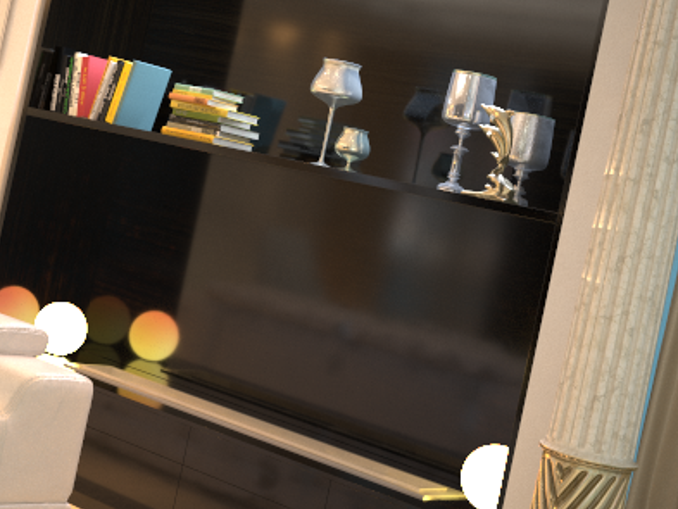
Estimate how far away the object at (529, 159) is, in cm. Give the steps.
Opposite edges: (525, 111), (525, 205)
Physical size: about 30.6 cm
Apparent size = 205 - 111 = 94 px
Focal length: about 1530 px
Distance from the camera = focal length * physical size / apparent size = 1530 * 30.6 / 94 = 498.1 cm
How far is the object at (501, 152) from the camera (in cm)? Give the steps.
Opposite edges: (500, 107), (493, 198)
Physical size: about 28.4 cm
Apparent size = sqrt((500 - 493)^2 + (198 - 107)^2) = 91 px
Distance from the camera = focal length * physical size / apparent size = 1530 * 28.4 / 91 = 477.5 cm
